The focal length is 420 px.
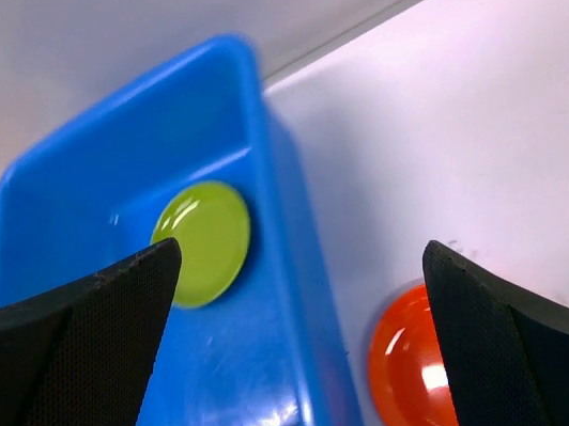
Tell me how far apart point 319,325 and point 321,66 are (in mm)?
329

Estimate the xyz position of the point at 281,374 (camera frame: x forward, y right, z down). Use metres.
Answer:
(0.423, -0.002, 0.160)

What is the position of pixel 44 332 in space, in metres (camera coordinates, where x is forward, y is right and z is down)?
(0.081, -0.044, 0.022)

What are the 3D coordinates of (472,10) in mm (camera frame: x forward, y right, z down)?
(441, 209, -226)

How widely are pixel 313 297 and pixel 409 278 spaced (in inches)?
3.88

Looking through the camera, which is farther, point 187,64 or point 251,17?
point 251,17

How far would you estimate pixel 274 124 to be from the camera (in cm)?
42.8

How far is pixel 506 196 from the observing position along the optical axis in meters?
0.367

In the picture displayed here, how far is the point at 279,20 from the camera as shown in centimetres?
50.2

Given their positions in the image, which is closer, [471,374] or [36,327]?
[36,327]

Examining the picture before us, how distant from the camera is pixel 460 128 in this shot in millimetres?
408

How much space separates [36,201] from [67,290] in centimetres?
50.8

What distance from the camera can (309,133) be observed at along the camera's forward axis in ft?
1.644

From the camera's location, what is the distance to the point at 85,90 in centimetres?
54.0

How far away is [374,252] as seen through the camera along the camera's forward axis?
41.5cm

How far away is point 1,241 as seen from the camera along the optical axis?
496mm

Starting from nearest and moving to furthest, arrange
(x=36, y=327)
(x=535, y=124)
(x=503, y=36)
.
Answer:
(x=36, y=327) < (x=535, y=124) < (x=503, y=36)

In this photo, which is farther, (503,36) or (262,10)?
(262,10)

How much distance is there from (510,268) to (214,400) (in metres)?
0.324

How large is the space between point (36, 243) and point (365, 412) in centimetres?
42.1

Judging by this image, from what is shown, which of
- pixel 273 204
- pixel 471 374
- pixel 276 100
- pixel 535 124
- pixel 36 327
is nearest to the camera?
pixel 36 327

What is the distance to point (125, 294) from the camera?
0.112m

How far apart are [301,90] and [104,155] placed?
0.831 ft
